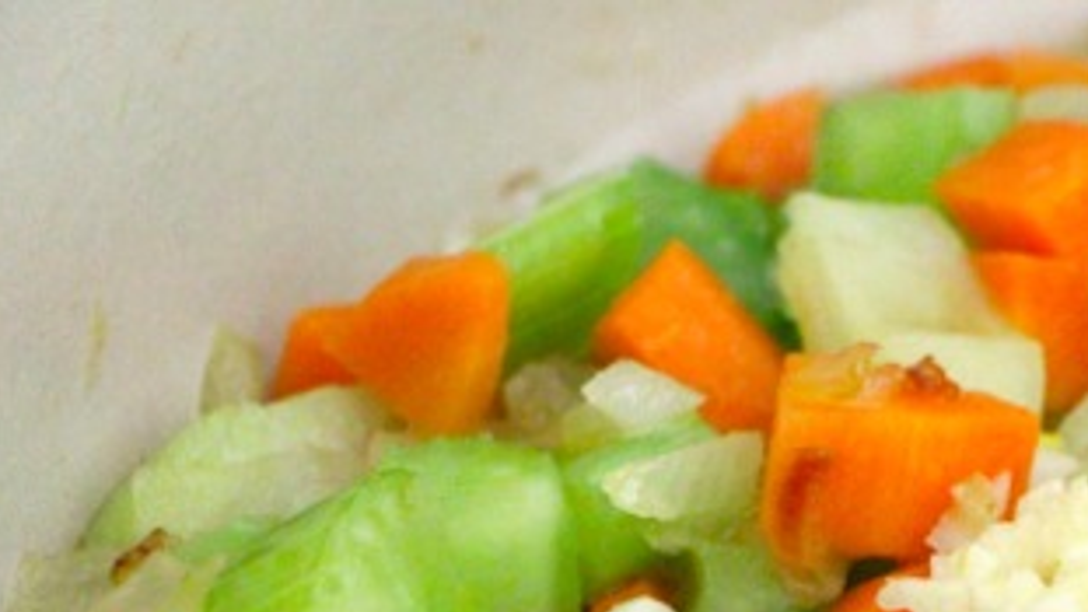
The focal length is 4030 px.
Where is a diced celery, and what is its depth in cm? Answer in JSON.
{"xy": [243, 466], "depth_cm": 22.7}
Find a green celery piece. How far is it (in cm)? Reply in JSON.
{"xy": [620, 246], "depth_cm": 24.1}
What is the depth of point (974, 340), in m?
0.233
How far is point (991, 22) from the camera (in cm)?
25.9
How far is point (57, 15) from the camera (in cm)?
21.7
